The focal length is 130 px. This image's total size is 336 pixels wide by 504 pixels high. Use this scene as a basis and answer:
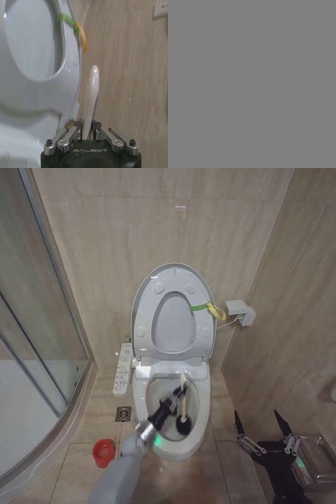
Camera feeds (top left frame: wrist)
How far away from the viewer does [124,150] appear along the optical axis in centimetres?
13.0

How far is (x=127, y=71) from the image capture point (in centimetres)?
72.8

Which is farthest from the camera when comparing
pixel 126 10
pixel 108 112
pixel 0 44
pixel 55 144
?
pixel 126 10

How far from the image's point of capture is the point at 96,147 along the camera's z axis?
134mm

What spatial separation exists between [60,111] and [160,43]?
0.589 m

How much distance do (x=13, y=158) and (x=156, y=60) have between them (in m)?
0.693

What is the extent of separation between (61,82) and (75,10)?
0.755 m

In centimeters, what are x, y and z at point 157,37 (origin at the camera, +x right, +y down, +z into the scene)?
(40.2, -19.2, 68.9)

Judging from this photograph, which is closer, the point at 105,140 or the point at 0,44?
the point at 105,140

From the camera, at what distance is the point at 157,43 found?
0.678 m

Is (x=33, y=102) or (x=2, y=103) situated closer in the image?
(x=2, y=103)

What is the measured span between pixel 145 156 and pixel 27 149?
48.5cm

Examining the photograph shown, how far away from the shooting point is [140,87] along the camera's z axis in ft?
2.151

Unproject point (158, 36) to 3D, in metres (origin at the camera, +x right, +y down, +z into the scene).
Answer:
(0.406, -0.195, 0.689)

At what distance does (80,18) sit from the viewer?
3.527 ft

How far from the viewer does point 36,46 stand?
43.9 centimetres

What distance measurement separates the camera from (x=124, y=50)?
0.787m

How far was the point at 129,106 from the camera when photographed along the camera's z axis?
2.162 ft

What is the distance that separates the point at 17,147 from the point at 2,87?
0.409 feet

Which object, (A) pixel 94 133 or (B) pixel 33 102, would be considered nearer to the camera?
(A) pixel 94 133

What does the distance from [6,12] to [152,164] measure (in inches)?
26.77

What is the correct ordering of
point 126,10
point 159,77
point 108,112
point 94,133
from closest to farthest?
point 94,133, point 159,77, point 108,112, point 126,10

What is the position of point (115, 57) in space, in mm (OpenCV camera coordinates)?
(202, -128, 809)
